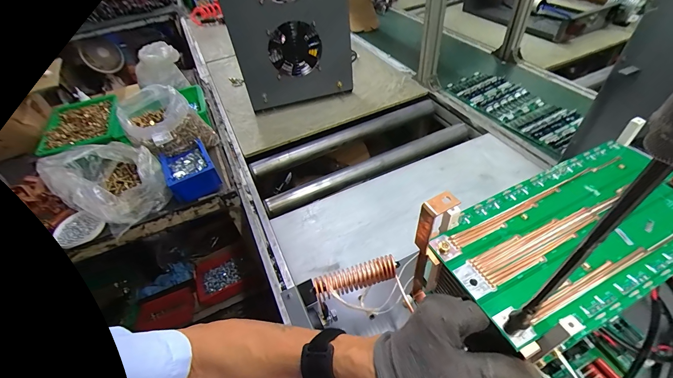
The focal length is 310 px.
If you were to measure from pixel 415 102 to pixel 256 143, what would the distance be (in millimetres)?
506

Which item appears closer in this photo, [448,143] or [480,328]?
[480,328]

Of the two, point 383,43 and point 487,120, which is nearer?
point 487,120

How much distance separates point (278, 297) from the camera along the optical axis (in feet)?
1.81

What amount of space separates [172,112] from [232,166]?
0.18m

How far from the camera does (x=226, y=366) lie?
349 mm

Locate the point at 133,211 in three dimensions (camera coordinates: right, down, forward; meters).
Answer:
(-0.435, 0.047, 0.666)

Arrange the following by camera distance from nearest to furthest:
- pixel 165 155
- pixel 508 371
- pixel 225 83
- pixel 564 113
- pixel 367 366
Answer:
pixel 508 371 < pixel 367 366 < pixel 165 155 < pixel 564 113 < pixel 225 83

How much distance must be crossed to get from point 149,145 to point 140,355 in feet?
1.71

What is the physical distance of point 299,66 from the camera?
88.6 centimetres

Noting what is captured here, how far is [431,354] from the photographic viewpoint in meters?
0.26

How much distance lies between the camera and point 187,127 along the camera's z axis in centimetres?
73.6

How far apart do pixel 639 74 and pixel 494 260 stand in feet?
1.33

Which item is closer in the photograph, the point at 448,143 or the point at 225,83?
the point at 448,143

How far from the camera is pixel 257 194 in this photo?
2.393 feet

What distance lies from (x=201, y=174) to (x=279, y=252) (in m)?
0.25

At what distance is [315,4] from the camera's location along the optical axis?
0.78 meters

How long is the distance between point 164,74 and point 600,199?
3.406 feet

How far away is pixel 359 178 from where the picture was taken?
0.79 metres

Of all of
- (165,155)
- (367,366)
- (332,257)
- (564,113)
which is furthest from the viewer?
(564,113)

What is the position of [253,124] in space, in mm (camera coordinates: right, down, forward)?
(-247, -191, 923)

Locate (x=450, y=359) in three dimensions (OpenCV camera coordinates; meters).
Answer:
(0.094, 0.140, 0.256)

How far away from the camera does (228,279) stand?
39.43 inches
